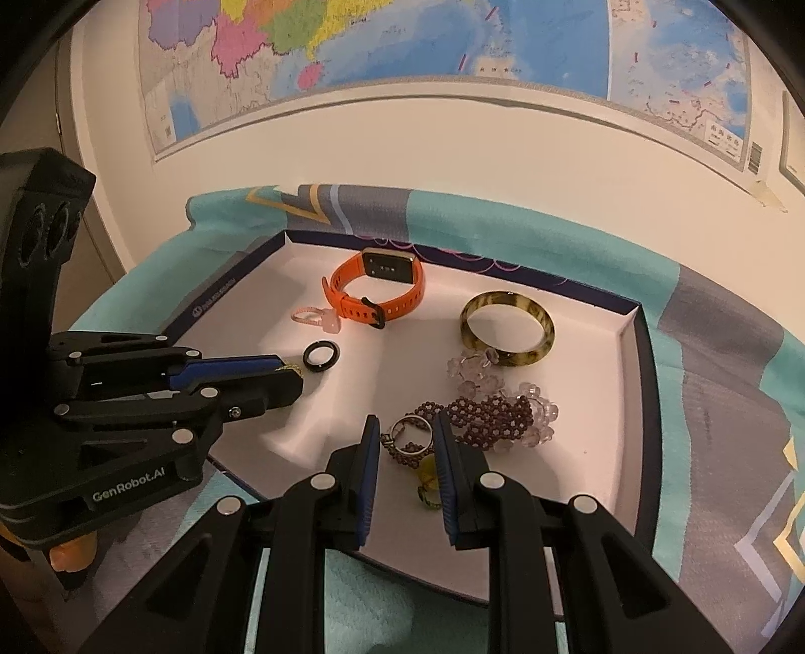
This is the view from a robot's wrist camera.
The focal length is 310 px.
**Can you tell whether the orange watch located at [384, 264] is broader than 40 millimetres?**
yep

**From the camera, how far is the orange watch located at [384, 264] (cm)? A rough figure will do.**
That's 22 centimetres.

